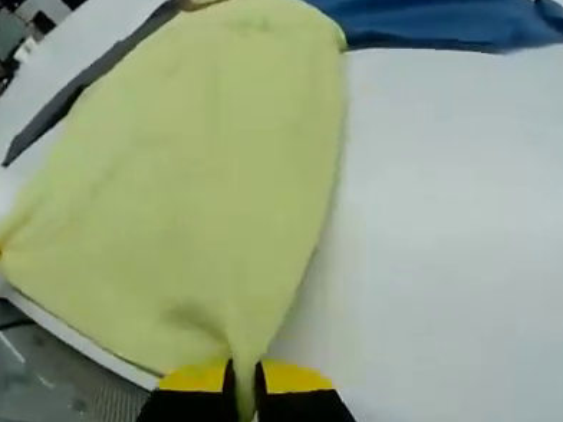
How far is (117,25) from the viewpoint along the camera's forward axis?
0.45m

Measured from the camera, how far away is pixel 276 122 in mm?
176

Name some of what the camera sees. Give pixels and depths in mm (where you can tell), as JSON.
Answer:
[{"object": "table", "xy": [509, 240]}, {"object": "blue sleeve", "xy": [438, 12], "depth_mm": 183}]

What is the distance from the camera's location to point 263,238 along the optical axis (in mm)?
148

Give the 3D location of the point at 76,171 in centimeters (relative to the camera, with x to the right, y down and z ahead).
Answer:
(-20.1, -4.2, 25.1)

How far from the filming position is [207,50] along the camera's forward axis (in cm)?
24.9

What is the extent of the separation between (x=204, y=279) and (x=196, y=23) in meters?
0.29

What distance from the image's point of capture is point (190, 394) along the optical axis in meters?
0.08

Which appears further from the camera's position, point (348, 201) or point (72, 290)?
point (72, 290)

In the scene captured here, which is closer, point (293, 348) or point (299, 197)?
point (293, 348)

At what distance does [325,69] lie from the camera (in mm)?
189

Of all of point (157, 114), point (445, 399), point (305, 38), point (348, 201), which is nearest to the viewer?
point (445, 399)

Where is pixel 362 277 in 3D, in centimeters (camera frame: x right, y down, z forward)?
(3.8, 3.0, 13.5)

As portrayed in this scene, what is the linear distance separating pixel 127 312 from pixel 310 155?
0.14 metres

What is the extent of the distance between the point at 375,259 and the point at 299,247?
3.7 centimetres

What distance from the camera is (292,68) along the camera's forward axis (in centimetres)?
19.7

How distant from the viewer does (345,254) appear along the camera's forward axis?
142mm

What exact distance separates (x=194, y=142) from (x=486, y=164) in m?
0.18
